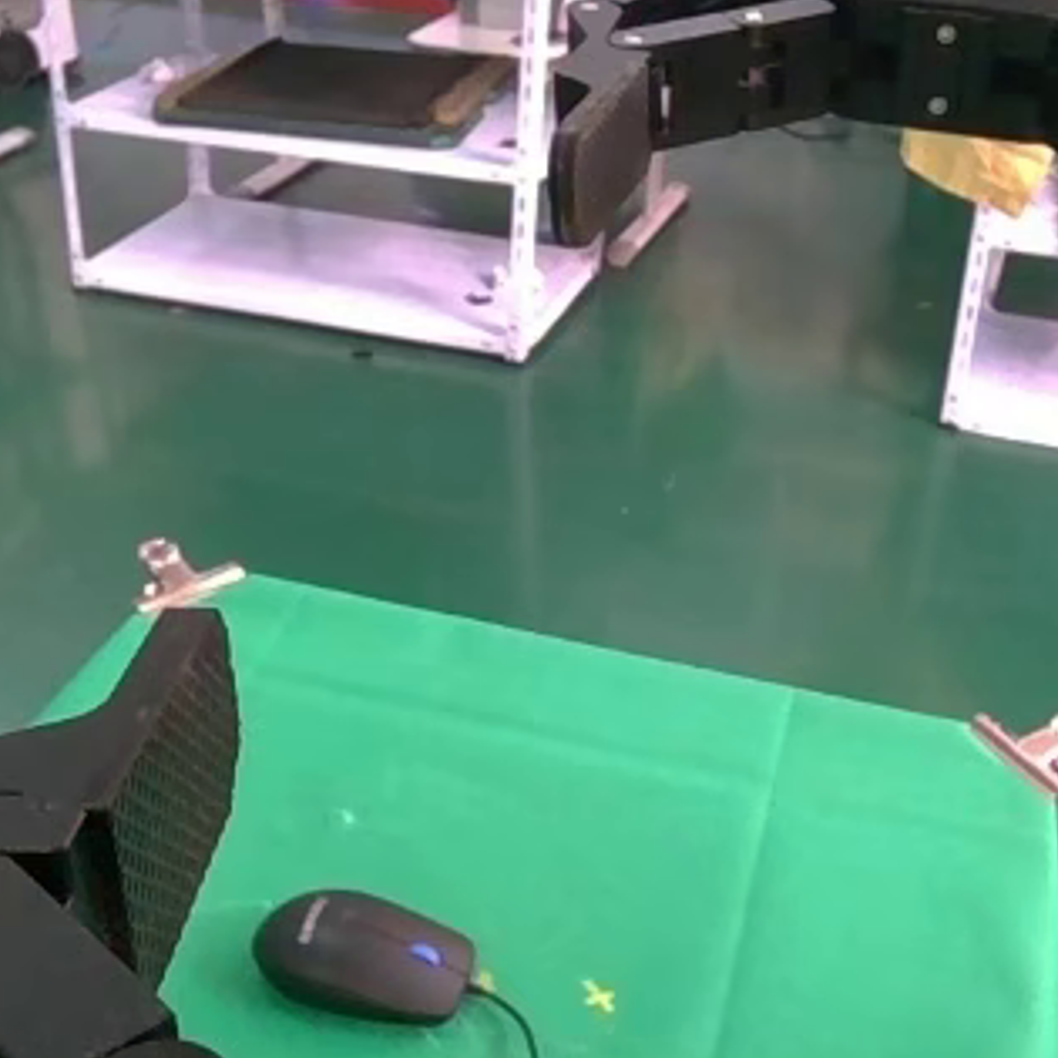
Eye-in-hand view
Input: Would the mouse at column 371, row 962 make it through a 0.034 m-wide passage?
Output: no
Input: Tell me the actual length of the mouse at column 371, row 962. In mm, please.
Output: Estimated 107 mm.
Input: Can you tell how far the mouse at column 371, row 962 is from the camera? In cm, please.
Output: I'd say 71.3 cm.
